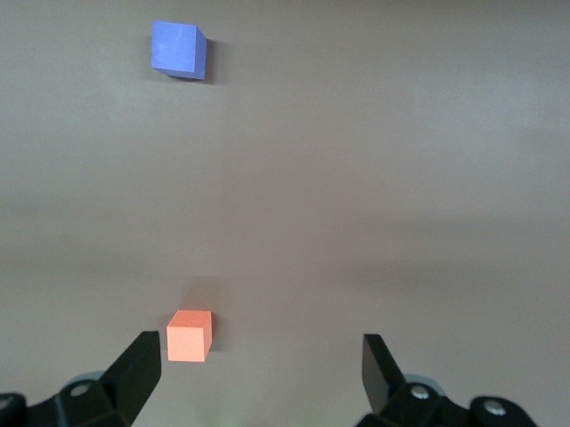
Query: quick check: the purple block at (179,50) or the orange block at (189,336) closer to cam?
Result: purple block
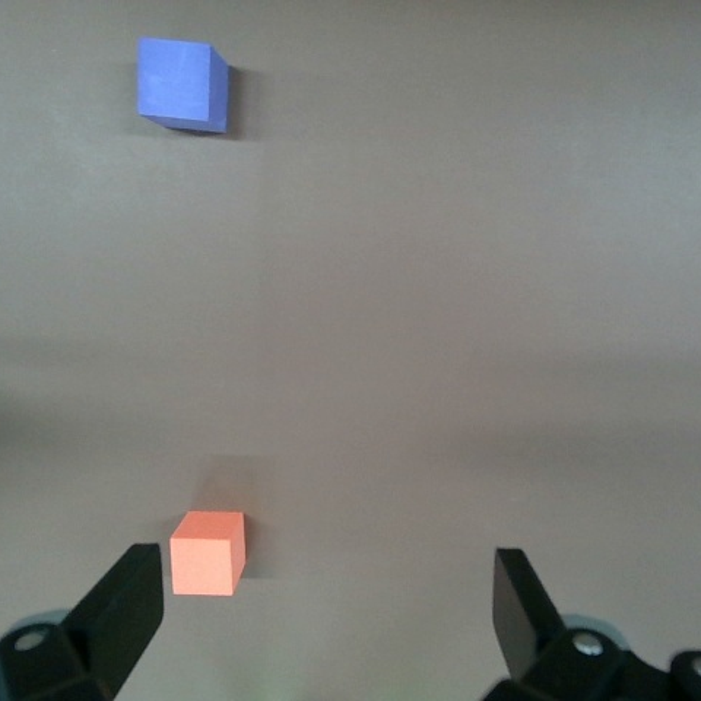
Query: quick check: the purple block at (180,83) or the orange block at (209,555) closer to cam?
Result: purple block
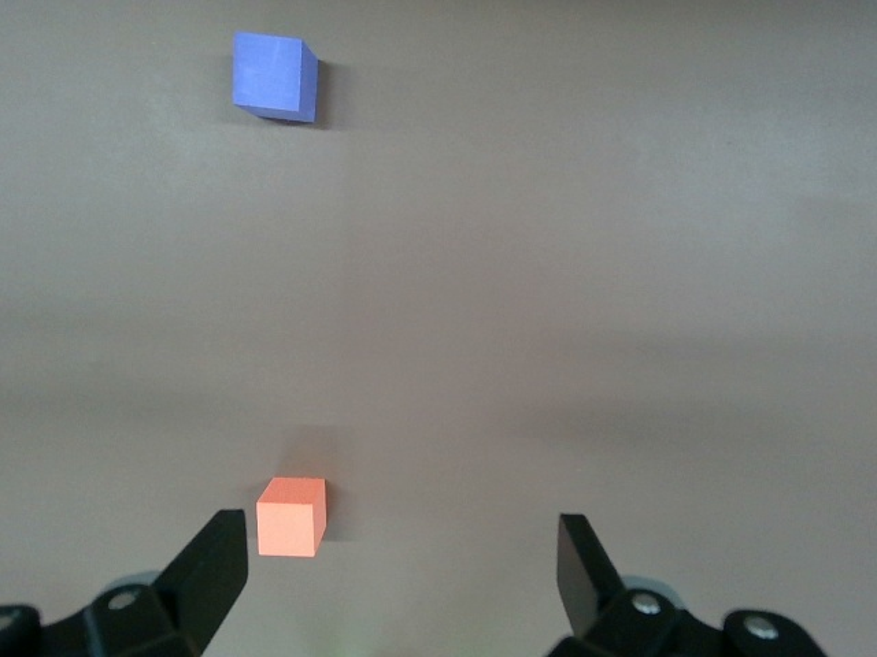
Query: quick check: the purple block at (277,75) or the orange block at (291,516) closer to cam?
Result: purple block
